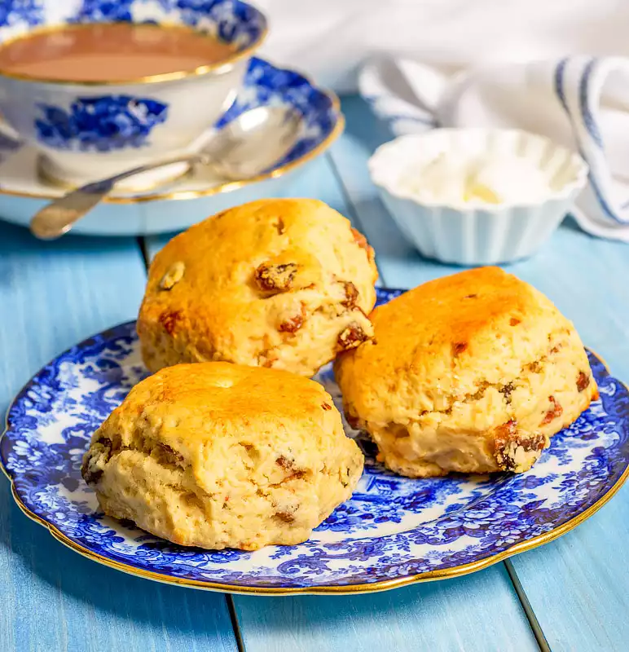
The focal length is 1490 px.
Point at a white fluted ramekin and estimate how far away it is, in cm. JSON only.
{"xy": [476, 220], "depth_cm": 48.2}
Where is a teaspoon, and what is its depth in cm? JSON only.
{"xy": [218, 152], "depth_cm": 53.9}
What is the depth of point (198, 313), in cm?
39.2
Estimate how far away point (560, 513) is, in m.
0.357
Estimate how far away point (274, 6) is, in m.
0.623
